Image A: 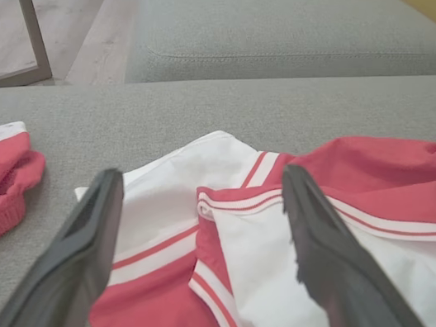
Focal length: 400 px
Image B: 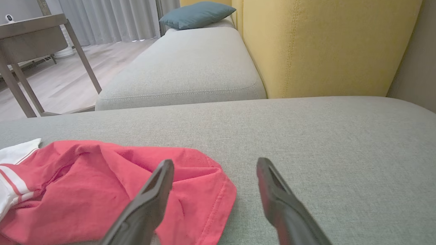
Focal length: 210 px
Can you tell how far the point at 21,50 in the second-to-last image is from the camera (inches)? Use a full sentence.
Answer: The distance from the camera to the point at 21,50 in the second-to-last image is 57.2 in.
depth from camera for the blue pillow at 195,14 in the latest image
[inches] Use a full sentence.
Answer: From where the picture was taken, the blue pillow at 195,14 in the latest image is about 63.5 in away.
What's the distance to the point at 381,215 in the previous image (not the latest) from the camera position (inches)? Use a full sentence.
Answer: Along the camera's viewing axis, the point at 381,215 in the previous image (not the latest) is 8.9 in out.
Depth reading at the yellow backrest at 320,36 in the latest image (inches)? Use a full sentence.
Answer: The camera is separated from the yellow backrest at 320,36 in the latest image by 19.7 in.
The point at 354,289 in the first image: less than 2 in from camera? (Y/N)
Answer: N
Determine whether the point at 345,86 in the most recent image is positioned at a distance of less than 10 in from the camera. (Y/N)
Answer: N
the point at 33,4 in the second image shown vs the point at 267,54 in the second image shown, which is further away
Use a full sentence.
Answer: Of the point at 33,4 in the second image shown and the point at 267,54 in the second image shown, the more distant from the viewpoint is the point at 33,4 in the second image shown.
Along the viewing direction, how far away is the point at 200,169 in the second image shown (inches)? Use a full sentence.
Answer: From where the picture was taken, the point at 200,169 in the second image shown is about 8.9 in away.
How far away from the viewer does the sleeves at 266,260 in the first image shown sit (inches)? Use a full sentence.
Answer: Looking through the camera, the sleeves at 266,260 in the first image shown is about 7.7 in away.
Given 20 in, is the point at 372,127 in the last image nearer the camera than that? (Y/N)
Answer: Y
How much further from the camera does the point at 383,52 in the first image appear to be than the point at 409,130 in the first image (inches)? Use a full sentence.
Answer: The additional distance from the camera to the point at 383,52 in the first image, beyond the point at 409,130 in the first image, is 11.0 in.
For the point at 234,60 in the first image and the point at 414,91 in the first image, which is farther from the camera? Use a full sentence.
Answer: Between the point at 234,60 in the first image and the point at 414,91 in the first image, the more distant from the lens is the point at 234,60 in the first image.
